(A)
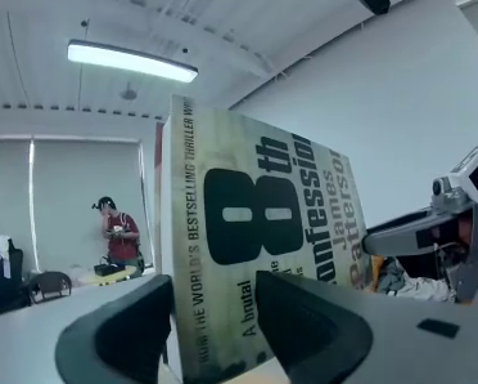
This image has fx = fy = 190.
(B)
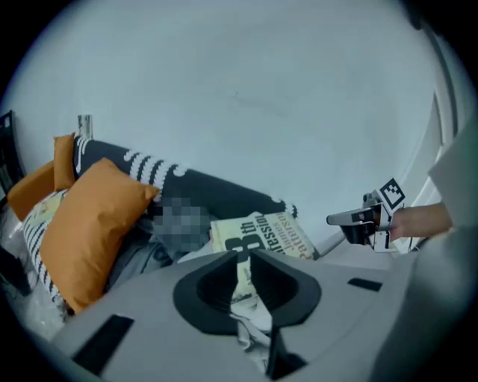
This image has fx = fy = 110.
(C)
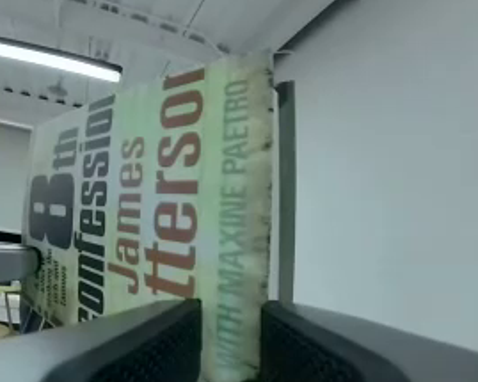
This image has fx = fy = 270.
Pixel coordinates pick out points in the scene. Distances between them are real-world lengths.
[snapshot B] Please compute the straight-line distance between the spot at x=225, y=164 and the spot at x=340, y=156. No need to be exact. 0.6 m
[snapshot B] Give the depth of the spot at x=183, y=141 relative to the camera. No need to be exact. 0.4 m
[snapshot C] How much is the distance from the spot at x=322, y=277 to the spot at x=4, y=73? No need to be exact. 3.8 m
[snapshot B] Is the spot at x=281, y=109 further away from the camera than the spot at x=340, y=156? Nope
